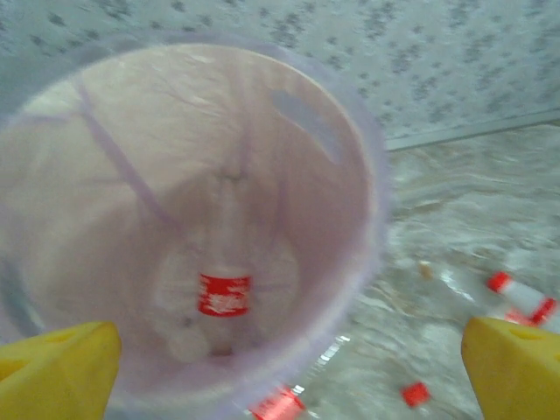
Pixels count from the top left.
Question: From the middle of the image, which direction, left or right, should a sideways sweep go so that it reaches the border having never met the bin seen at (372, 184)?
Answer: left

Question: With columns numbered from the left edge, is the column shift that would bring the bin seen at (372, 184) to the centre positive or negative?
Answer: negative

